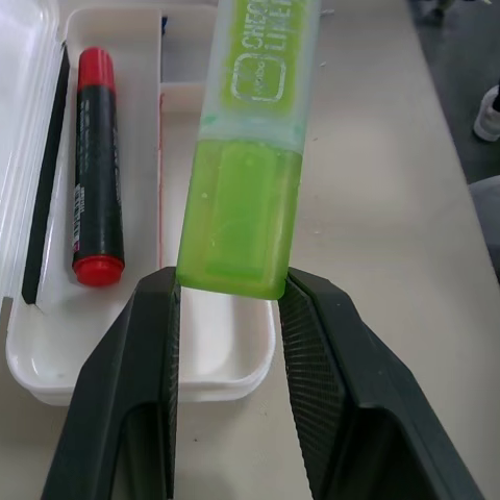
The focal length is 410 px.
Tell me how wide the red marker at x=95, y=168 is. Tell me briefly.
Probably around 1.7 centimeters.
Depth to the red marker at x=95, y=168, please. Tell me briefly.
Maybe 16.7 centimeters.
